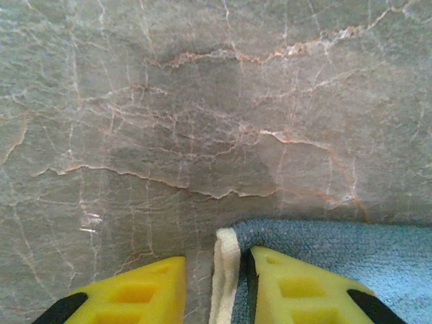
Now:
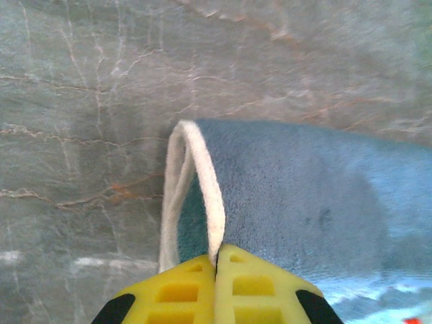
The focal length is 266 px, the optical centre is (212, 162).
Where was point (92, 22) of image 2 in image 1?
[55, 236]
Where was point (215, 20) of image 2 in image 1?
[232, 201]
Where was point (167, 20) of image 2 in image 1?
[157, 215]
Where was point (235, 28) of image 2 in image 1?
[265, 205]
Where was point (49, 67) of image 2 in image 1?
[12, 292]
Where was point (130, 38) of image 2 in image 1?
[107, 246]
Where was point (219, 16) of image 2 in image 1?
[238, 195]
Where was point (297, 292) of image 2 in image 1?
on the gripper
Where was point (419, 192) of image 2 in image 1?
out of view
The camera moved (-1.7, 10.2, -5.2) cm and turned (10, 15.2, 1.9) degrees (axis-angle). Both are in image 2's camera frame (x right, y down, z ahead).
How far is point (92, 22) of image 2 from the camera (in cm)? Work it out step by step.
In image 1: (55, 236)
Lens distortion: small
Corrected for the turn = (55, 236) rotated by (-10, -15.2, -1.9) degrees = (-77, 324)
Shift in y = 324 - 22 = 302 px
Pixels from centre = 324 - 162 = 162 px
Depth = (focal length * move down - pixels from centre * move ahead) / shift = (266 * 10.2 - 162 * (-5.2)) / 302 = (2713.2 - (-842.4)) / 302 = 3555.6 / 302 = 11.8 cm
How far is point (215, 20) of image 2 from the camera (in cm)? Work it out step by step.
In image 1: (232, 201)
Lens distortion: small
Corrected for the turn = (232, 201) rotated by (-10, -15.2, -1.9) degrees = (162, 252)
Shift in y = 252 - 20 = 232 px
Pixels from centre = 252 - 162 = 90 px
Depth = (focal length * move down - pixels from centre * move ahead) / shift = (266 * 10.2 - 90 * (-5.2)) / 232 = (2713.2 - (-468)) / 232 = 3181.2 / 232 = 13.7 cm
